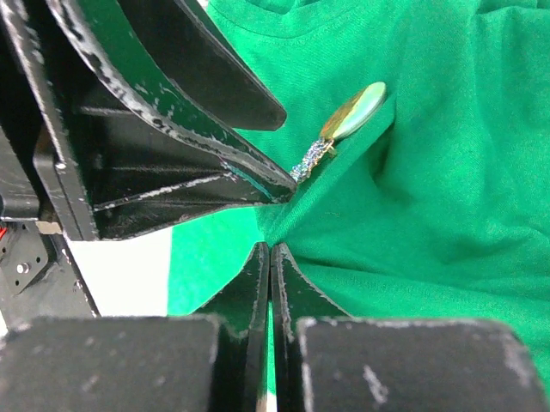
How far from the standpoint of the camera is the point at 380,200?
0.625 ft

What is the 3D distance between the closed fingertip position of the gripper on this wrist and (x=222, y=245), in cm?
12.9

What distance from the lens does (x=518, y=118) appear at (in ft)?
0.596

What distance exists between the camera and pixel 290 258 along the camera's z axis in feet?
0.401

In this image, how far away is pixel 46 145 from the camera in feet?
0.315

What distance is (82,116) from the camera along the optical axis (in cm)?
9.7

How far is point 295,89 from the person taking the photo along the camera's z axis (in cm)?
24.5

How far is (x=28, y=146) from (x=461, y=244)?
18.1 cm

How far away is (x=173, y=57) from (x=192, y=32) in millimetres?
13

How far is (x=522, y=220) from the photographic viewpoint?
0.180m

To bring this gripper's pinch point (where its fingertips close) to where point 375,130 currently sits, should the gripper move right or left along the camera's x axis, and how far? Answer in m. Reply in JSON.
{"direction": "right", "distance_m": 0.048}

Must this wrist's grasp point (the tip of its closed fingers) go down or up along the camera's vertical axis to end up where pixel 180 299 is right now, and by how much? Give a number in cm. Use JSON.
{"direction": "down", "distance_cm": 5.3}

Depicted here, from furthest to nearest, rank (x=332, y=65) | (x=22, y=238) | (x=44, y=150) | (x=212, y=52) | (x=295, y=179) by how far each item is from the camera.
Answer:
(x=22, y=238)
(x=332, y=65)
(x=295, y=179)
(x=212, y=52)
(x=44, y=150)

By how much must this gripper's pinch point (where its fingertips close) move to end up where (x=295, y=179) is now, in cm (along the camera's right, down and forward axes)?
(1.1, -2.9, 2.0)

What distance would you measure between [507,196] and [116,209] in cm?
17.8

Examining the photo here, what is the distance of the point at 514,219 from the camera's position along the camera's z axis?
0.179 meters

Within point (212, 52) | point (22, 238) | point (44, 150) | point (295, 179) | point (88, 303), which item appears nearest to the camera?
point (44, 150)

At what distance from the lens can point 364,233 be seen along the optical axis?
18.5 centimetres

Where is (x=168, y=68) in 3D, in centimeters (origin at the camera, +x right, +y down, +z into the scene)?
(-4.1, -5.3, 14.4)

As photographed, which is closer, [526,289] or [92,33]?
[92,33]

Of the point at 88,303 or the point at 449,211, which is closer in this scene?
the point at 449,211

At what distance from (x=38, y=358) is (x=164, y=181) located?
102mm

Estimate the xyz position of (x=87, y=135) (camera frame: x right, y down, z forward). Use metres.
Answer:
(-0.052, -0.020, 0.103)

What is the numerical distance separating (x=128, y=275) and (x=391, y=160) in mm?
241

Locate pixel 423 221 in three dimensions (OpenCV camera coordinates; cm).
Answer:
(7.4, 0.8, 18.5)

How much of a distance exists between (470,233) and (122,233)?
15.6 centimetres

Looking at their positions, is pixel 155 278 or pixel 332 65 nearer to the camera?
pixel 332 65
